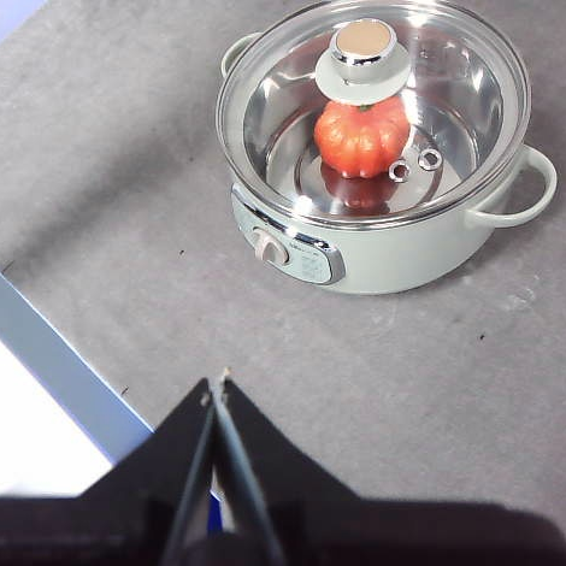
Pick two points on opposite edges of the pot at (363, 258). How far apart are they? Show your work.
True span ~ 22.9 cm
Opposite edges: (232, 184), (530, 96)
Span in pixels = sqrt((530 - 232)**2 + (184 - 96)**2) = 311 px
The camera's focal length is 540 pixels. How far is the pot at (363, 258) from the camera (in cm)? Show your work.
Depth = focal length * true span / span in pixels = 540 * 22.9 / 311 = 39.8 cm
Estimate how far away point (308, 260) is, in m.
0.445
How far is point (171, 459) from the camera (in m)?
0.090
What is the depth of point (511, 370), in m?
0.456
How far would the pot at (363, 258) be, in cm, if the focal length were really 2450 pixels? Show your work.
Depth = focal length * true span / span in pixels = 2450 * 22.9 / 311 = 180.4 cm
